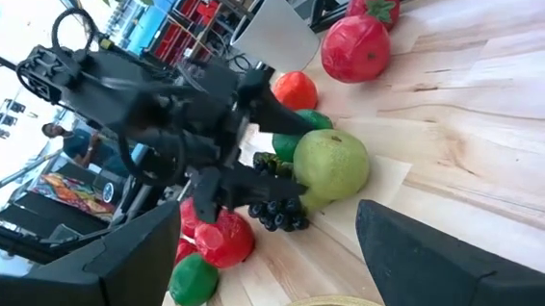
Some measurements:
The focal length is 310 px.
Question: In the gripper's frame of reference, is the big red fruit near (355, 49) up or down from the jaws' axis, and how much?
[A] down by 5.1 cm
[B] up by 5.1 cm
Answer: [B] up by 5.1 cm

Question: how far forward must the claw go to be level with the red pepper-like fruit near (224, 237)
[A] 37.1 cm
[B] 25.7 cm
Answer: [B] 25.7 cm

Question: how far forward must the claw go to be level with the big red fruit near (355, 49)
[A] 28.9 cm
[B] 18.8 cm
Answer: [A] 28.9 cm

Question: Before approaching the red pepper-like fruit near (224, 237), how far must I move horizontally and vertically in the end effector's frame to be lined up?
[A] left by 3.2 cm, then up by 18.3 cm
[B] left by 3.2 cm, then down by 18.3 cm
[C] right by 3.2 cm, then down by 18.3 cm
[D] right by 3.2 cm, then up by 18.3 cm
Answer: [B] left by 3.2 cm, then down by 18.3 cm

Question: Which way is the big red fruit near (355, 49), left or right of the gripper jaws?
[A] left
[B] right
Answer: [B] right

